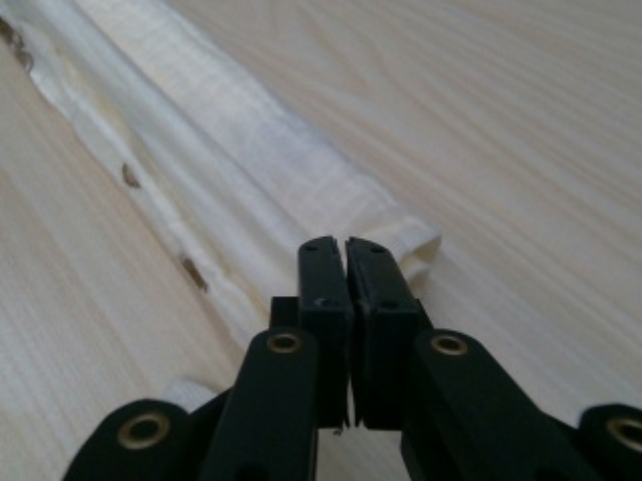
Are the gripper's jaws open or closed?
Closed, or very nearly
Would the spot at pixel <223, 151> be more than 2.9 inches from the camera in this shot?
Yep.
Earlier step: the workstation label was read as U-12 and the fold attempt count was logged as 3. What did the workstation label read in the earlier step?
U-12
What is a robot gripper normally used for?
It is normally used for grasping, holding and moving objects.
Is the spot at <17, 191> at a shallower depth than the spot at <45, 343>?
Nope.
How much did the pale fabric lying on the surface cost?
The photo can't show what the fabric cost, so I can't tell.
How far from the spot at pixel <223, 151> is the spot at <396, 141>?
Around 3 inches, point to point.
